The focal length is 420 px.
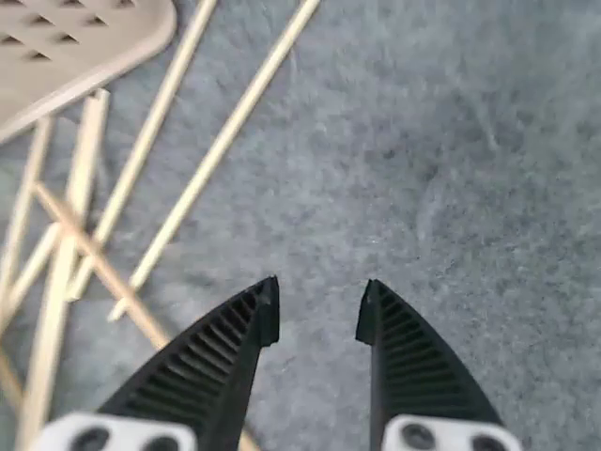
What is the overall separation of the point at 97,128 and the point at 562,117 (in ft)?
0.759

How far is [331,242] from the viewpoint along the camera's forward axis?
20.8 cm

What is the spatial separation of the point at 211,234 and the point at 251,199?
27mm

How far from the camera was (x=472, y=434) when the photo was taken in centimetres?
7.4

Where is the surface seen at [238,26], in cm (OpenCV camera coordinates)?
(-3.7, -10.3, 21.8)

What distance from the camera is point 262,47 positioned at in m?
0.216

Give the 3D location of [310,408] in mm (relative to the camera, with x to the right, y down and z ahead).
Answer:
(0, 88, 205)

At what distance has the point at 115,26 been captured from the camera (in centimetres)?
20.1

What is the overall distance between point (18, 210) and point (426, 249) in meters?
0.216

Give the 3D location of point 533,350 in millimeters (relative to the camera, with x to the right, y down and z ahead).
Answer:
(102, 56, 193)

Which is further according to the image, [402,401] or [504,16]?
[504,16]

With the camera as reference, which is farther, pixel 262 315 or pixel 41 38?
pixel 41 38

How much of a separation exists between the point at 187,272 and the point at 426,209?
0.406 ft

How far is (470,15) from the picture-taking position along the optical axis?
204 millimetres

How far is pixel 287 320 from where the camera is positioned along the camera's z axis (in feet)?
0.687

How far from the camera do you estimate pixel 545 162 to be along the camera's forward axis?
0.642ft

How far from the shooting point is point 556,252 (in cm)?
19.3

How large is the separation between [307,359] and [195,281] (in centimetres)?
6.9

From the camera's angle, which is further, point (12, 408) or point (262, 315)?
point (12, 408)

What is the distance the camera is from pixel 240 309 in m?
0.117

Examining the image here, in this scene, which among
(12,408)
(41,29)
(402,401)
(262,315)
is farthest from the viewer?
(12,408)

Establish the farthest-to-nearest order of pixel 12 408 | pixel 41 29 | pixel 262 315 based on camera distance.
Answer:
1. pixel 12 408
2. pixel 41 29
3. pixel 262 315

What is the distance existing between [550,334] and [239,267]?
0.149m
